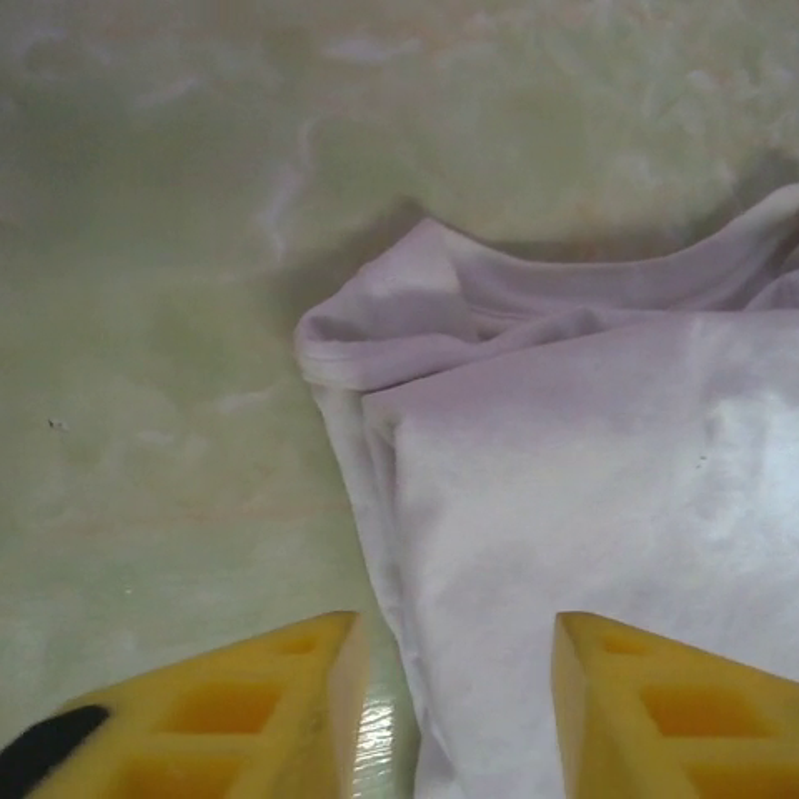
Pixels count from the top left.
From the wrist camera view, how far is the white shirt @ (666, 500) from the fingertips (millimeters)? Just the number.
120
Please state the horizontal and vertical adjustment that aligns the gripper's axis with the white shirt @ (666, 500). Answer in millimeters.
right 62 and down 50
